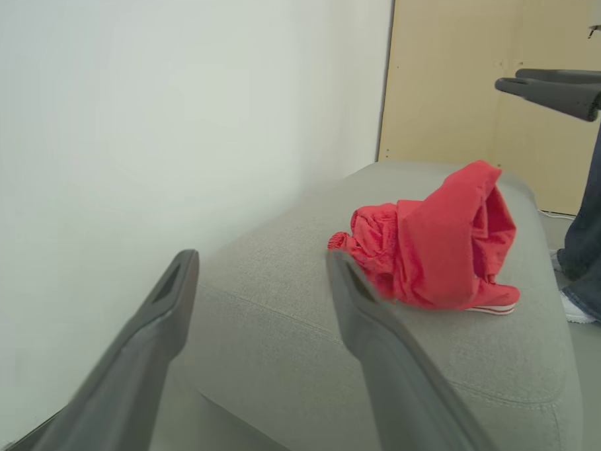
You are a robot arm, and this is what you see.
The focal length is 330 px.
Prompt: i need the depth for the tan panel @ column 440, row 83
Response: 161.1 cm

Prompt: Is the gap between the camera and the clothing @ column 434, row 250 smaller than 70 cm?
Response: yep

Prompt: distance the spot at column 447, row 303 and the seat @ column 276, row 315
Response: 20.3 cm

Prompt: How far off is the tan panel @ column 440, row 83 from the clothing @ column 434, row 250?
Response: 153.9 cm

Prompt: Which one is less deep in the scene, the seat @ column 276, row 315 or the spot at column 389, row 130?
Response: the seat @ column 276, row 315

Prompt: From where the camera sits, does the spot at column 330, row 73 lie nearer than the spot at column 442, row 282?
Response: nope

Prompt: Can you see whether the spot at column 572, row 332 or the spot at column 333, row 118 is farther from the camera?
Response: the spot at column 333, row 118

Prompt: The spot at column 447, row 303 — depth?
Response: 36.6 cm

